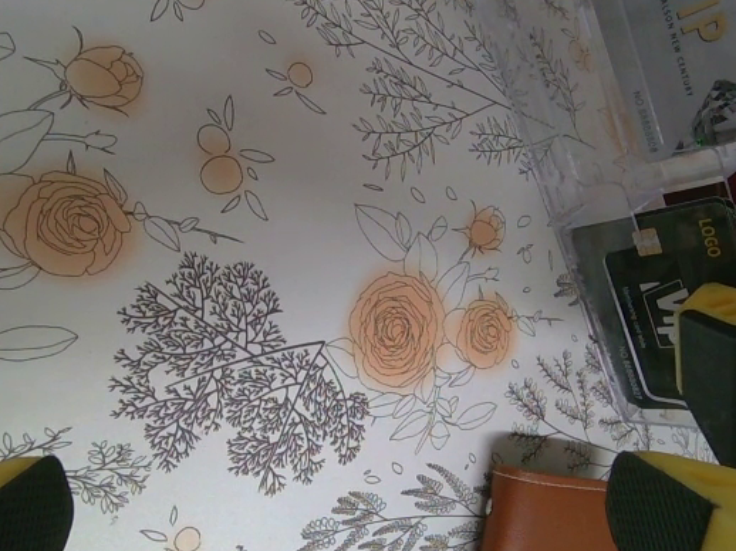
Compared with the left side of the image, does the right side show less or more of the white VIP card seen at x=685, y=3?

More.

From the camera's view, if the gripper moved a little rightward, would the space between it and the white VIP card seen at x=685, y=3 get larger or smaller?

Smaller.

